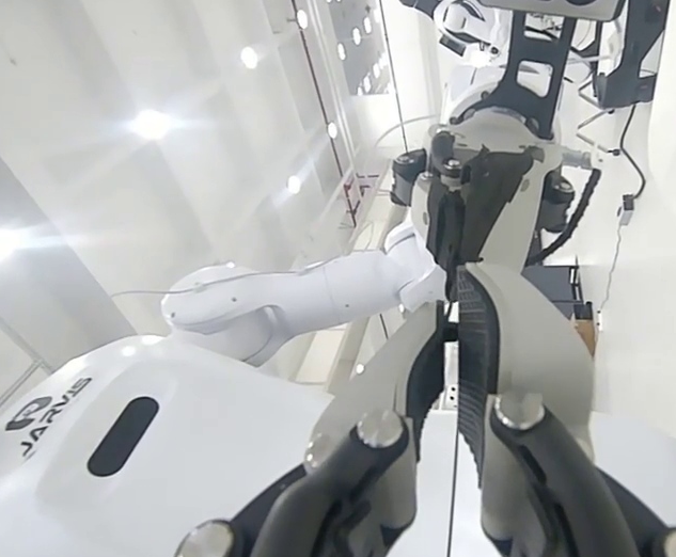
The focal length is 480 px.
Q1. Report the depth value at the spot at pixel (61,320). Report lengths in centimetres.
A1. Around 490.9 centimetres

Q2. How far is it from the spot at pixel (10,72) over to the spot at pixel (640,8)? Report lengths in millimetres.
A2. Around 4439 millimetres

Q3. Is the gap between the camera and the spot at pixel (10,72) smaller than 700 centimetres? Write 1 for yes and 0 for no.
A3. 1

